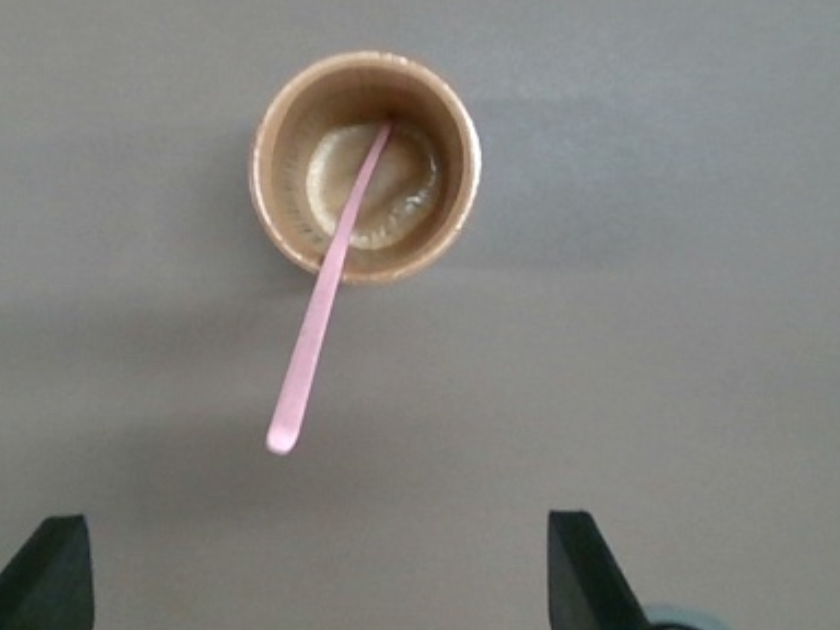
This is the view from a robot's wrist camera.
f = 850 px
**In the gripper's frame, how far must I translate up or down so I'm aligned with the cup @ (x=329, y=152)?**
Move 0.067m up.

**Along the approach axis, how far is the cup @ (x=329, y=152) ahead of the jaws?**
0.254m ahead.

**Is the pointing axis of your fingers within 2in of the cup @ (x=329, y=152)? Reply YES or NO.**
NO.

